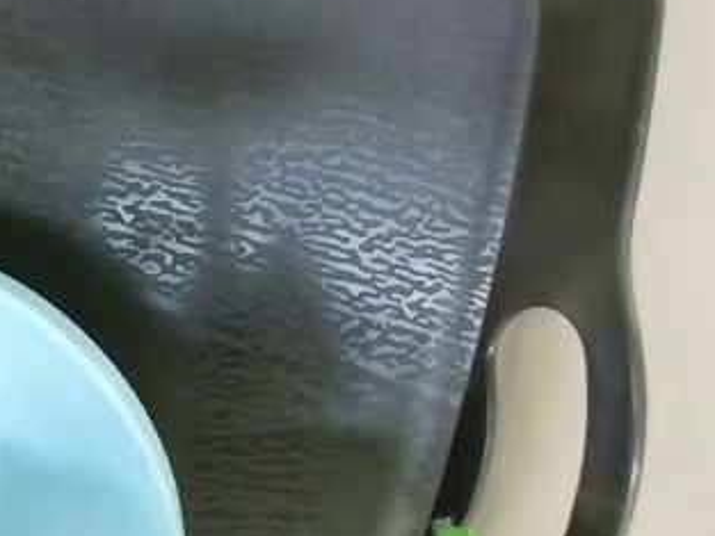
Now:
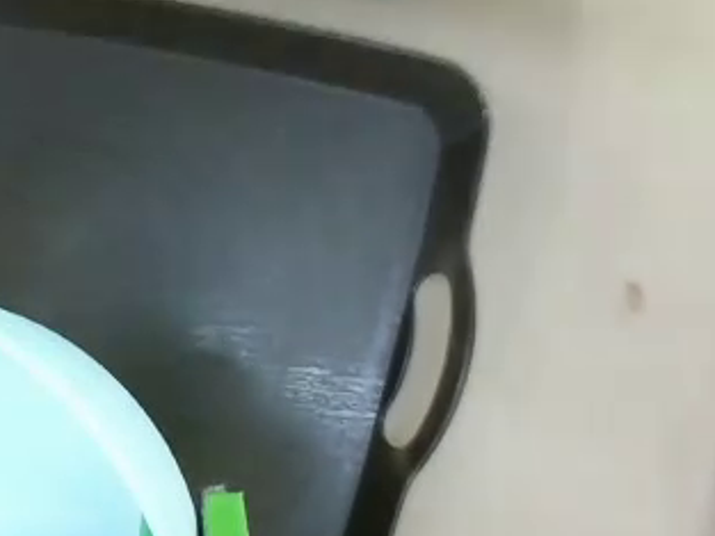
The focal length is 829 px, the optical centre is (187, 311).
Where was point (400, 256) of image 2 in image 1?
[462, 260]
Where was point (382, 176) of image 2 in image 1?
[419, 82]
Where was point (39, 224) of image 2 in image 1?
out of view
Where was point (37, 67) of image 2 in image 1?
out of view
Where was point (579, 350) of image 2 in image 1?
out of view
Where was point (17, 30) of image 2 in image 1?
out of view
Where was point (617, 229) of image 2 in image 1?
out of view
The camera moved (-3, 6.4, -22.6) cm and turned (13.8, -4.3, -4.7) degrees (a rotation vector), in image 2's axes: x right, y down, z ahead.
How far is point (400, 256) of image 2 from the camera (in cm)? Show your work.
In image 1: (462, 260)
Lens distortion: too large to triangulate
Depth ≈ 39.8 cm
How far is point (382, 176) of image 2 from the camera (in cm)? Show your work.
In image 1: (419, 82)
Lens distortion: too large to triangulate
Depth ≈ 40.2 cm
